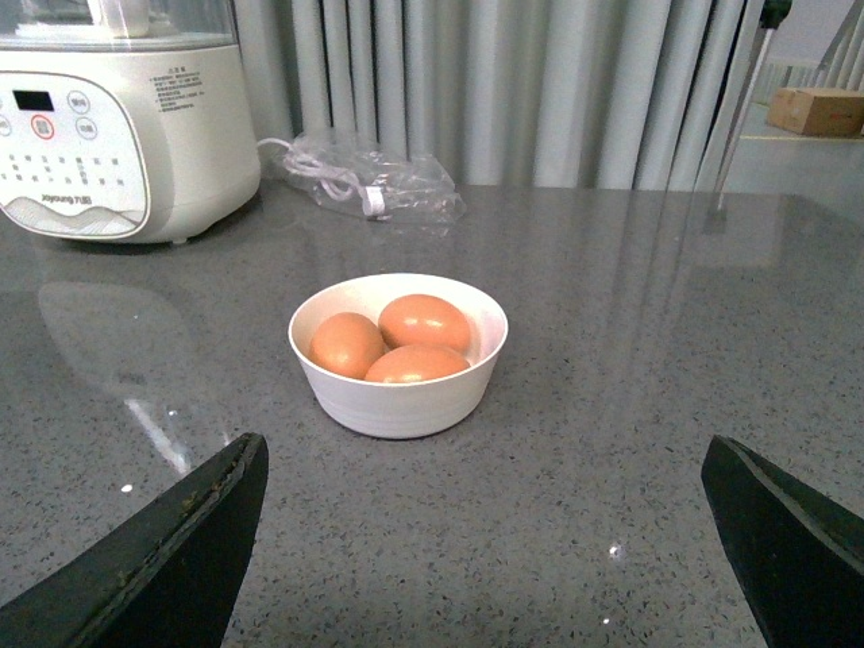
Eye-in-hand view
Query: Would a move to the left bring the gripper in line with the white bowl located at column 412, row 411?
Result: Yes.
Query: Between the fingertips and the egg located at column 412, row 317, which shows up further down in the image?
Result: The fingertips are further down in the image.
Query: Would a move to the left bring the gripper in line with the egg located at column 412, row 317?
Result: Yes.
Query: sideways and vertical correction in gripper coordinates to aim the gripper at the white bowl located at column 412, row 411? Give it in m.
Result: Go 0.018 m to the left and 0.093 m down.
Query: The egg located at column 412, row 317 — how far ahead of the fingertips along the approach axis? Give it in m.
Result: The egg located at column 412, row 317 is 0.202 m ahead.
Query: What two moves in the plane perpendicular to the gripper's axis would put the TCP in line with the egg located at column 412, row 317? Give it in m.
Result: The alignment correction needed for the egg located at column 412, row 317 in the gripper frame is 0.021 m to the left and 0.082 m down.
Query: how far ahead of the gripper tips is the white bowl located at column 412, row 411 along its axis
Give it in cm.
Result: That'd be 12.8 cm.
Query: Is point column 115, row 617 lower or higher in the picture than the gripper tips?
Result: In the picture, point column 115, row 617 appears lower than the gripper tips.
